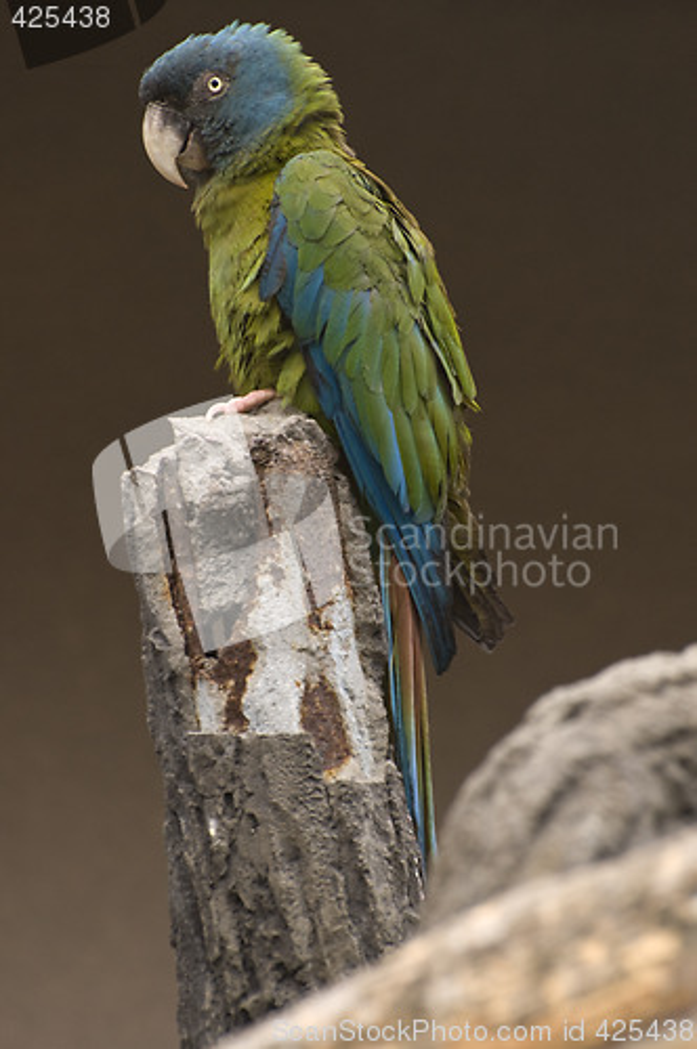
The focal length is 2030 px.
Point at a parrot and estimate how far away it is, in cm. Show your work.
Location: (334, 336)
Opposite edges: (221, 34), (435, 846)
Apparent size = √((435 - 221)² + (846 - 34)²) = 840 px
Real size ≈ 39.0 cm
Distance = focal length × real size / apparent size = 2030 × 39.0 / 840 = 94.2 cm
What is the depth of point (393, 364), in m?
0.935
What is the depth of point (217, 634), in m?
0.803
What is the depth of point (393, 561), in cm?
91.8
